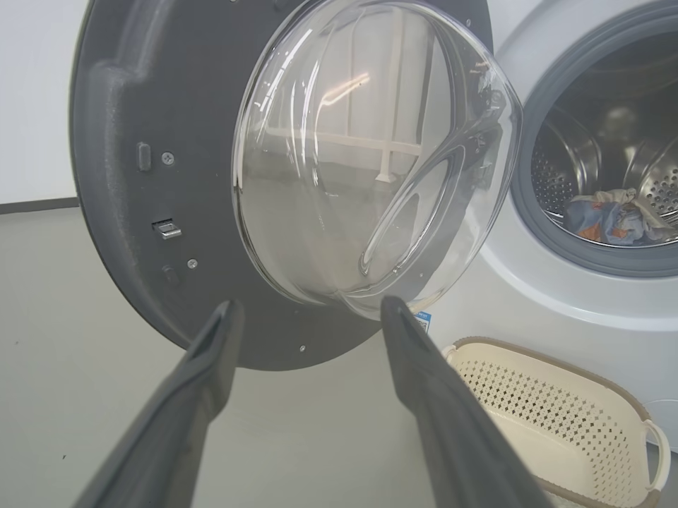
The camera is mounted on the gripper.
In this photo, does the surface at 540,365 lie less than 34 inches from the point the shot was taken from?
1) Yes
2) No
1
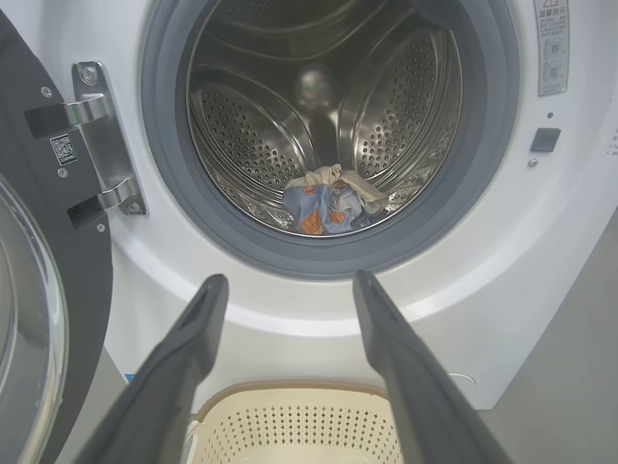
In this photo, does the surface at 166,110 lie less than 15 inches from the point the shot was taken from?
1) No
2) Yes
2
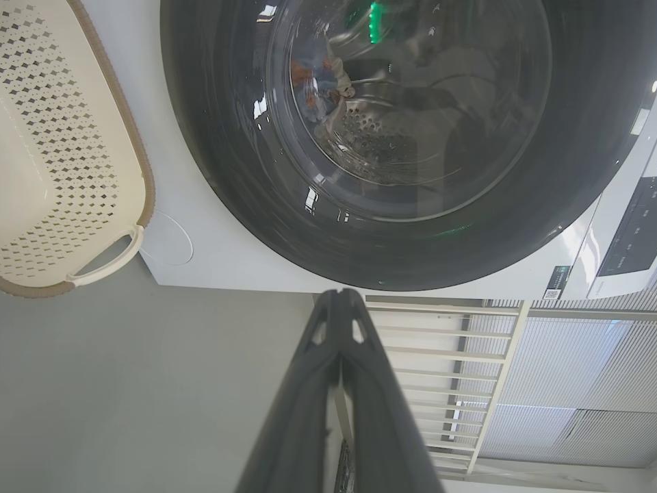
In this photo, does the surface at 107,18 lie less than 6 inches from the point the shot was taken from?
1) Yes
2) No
2
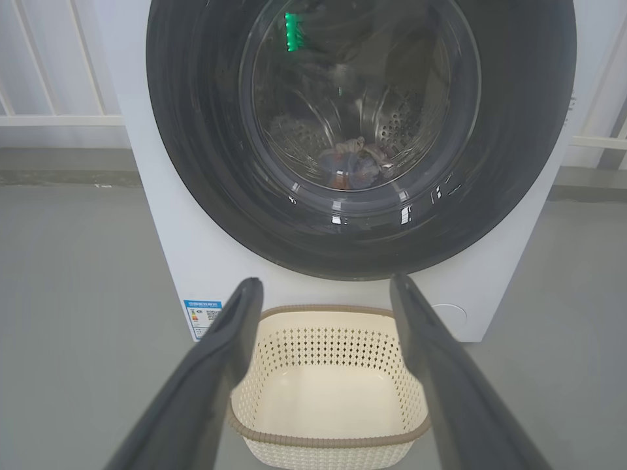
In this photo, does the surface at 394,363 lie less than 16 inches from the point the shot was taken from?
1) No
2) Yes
1
